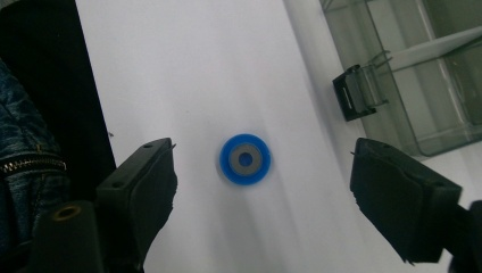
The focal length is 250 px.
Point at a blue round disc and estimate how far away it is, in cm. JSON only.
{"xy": [244, 156], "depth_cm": 14.3}
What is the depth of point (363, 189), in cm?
8.9
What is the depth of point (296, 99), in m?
0.152
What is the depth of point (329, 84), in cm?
15.3
